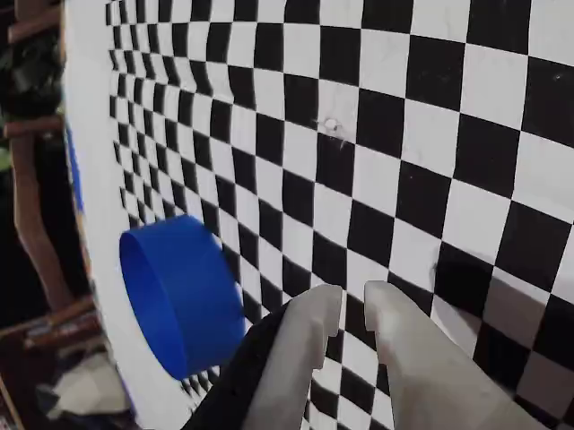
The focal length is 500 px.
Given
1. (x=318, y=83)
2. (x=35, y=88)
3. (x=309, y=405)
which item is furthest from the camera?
(x=35, y=88)

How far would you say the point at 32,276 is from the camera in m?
1.021

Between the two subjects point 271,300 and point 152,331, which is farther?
point 152,331

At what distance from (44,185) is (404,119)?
3.073 feet

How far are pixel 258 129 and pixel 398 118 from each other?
78mm

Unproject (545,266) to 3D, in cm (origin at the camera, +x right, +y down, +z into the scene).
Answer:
(6.1, 1.5, 12.2)

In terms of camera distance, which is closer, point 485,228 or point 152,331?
point 485,228

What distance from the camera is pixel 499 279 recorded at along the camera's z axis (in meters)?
0.136

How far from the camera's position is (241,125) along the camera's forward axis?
0.219m

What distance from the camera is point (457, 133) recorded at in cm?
13.5

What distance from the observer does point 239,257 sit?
0.256 metres

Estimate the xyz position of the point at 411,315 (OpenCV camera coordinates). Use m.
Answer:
(0.018, 0.021, 0.098)

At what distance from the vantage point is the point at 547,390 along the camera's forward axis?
5.05 inches

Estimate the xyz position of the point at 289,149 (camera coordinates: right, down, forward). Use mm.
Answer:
(-13, -25, 196)

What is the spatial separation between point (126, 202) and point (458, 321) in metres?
0.324

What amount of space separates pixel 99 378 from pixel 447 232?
1359 mm

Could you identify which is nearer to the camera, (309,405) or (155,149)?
(309,405)

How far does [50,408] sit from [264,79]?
1374 mm

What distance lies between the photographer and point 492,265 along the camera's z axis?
0.137m

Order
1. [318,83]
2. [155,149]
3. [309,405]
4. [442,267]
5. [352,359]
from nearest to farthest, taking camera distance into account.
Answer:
[442,267], [318,83], [352,359], [309,405], [155,149]

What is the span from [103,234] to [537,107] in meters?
0.480

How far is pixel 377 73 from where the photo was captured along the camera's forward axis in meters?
0.151

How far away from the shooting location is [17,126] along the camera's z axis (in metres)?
0.680
